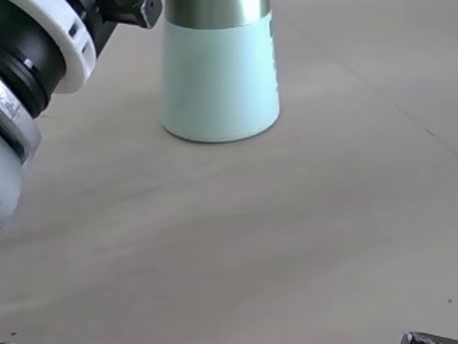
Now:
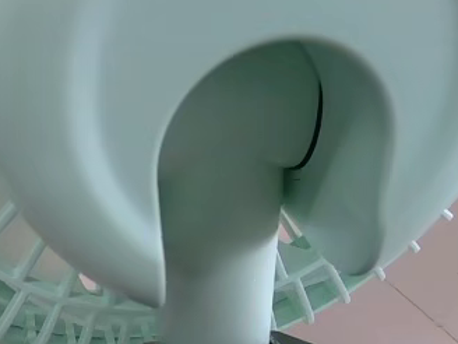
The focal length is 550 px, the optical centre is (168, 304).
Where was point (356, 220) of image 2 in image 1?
out of view
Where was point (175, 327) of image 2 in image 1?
out of view
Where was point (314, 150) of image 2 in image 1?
out of view
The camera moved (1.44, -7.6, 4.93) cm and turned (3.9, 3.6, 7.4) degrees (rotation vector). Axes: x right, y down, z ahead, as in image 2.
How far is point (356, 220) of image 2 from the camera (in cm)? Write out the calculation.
Match in image 1: out of view, so can't triangulate
Depth by eye ≈ 6.0 cm
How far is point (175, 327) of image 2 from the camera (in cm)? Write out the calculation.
Match in image 1: out of view, so can't triangulate
Depth by eye ≈ 7.8 cm
